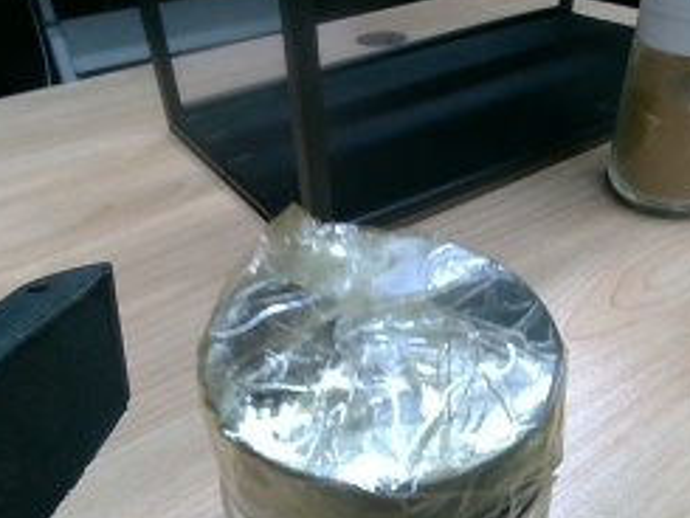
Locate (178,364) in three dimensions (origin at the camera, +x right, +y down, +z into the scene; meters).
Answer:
(-0.044, 0.028, 0.162)

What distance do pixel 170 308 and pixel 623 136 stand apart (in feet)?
0.534

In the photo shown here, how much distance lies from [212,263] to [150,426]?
0.065 metres

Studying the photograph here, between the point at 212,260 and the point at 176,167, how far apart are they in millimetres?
75

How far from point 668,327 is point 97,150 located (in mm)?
240

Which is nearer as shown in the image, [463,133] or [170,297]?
[170,297]

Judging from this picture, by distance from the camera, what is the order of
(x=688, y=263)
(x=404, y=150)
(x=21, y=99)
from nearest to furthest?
(x=688, y=263) → (x=404, y=150) → (x=21, y=99)

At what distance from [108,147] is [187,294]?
0.413ft

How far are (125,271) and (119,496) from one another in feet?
0.278

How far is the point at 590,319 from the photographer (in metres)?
0.167

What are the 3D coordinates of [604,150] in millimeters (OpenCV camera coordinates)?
(107, -45, 249)

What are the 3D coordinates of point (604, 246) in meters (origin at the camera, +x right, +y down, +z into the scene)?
(0.083, -0.004, 0.194)

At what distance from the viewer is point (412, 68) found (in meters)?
0.326

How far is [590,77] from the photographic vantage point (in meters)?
0.304

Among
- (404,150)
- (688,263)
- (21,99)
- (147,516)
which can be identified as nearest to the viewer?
(147,516)

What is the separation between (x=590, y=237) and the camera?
199 mm

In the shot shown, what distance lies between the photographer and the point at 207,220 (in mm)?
221

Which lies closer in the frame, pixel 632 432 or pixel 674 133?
pixel 632 432

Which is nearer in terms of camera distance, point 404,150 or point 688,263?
point 688,263

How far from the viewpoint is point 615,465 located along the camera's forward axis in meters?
0.129

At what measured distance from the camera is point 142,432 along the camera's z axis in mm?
144

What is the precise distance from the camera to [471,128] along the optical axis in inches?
10.19

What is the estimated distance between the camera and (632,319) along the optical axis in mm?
166
